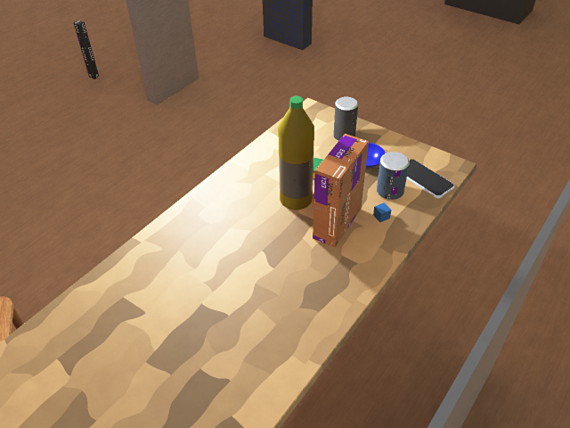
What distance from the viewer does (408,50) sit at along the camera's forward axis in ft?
12.797

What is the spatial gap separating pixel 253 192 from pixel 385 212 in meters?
0.361

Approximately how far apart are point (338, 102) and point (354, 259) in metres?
0.501

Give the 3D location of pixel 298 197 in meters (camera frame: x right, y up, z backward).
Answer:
(0.036, 0.043, -1.454)

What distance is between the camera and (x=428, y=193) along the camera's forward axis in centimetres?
152.2

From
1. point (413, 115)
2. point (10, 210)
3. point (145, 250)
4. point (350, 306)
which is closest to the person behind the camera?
point (350, 306)

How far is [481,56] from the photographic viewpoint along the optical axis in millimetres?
3828

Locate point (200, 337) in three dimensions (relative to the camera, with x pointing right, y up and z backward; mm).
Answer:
(-181, -265, -1209)

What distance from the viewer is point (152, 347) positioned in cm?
119.3

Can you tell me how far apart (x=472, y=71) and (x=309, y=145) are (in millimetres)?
2723

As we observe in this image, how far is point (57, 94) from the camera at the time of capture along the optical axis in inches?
139.88

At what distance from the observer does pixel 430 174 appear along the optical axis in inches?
61.70

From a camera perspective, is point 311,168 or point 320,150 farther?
point 320,150

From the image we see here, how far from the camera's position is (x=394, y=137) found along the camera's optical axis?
170.2cm

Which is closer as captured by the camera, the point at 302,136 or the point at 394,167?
the point at 302,136

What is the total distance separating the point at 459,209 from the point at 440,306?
61.8 cm

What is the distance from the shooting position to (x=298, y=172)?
139.5cm

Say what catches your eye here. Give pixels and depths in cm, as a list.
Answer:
- bottle (296, 156): 135.9 cm
- phone (428, 179): 155.1 cm
